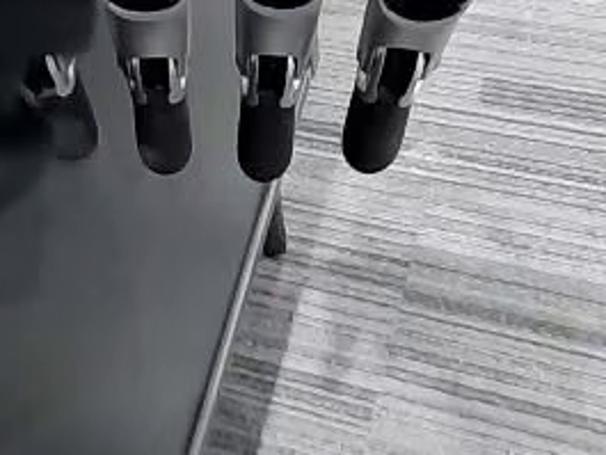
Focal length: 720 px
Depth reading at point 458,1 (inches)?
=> 5 inches.
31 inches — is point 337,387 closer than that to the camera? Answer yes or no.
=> Yes.
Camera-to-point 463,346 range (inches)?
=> 24 inches.
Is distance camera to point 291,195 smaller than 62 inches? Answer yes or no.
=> Yes.
